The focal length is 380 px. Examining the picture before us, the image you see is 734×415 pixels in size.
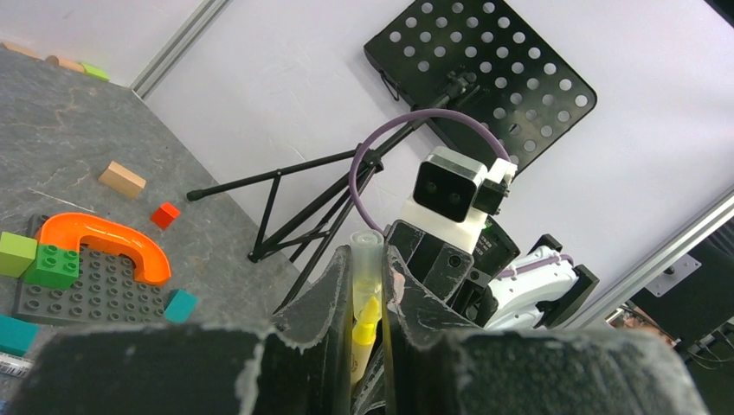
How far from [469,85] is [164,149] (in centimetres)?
59.3

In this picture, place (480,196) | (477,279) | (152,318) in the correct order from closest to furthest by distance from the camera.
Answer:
(480,196) → (477,279) → (152,318)

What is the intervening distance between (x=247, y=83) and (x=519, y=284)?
0.69 meters

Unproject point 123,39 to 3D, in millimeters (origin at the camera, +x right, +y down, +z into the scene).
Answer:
(-487, -331, 722)

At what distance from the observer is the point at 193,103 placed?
0.83 meters

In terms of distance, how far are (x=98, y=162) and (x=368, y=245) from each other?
55.4cm

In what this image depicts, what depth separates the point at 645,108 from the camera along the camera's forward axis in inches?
27.95

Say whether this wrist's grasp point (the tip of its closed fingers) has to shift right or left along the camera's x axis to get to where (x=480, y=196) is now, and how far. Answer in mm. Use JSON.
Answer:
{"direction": "right", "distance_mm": 76}

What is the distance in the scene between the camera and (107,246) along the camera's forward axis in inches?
15.79

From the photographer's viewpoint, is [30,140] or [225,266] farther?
[225,266]

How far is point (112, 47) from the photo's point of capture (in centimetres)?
71.9

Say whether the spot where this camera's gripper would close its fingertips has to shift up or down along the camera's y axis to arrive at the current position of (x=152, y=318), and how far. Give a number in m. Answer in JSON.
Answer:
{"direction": "down", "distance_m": 0.097}

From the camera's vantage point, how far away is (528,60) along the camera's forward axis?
2.353 feet

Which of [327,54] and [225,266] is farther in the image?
[327,54]

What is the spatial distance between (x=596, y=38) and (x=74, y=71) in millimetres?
967

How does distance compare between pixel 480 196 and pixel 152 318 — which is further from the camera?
pixel 152 318

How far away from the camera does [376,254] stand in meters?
0.14

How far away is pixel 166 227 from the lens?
539 millimetres

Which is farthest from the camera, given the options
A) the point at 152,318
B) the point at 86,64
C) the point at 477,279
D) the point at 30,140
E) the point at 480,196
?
the point at 86,64

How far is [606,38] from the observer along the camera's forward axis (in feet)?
2.32

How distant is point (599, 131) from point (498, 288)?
491 millimetres

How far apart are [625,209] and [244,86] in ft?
2.72

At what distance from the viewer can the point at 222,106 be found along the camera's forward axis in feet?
2.71

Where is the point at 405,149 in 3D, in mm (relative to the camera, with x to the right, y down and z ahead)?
(68, -124, 777)

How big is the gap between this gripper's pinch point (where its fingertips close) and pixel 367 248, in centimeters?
1.2

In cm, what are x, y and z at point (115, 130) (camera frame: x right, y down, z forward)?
(-43.6, -13.3, 62.7)

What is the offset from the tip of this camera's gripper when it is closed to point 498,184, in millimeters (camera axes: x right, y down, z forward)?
(88, -35, 106)
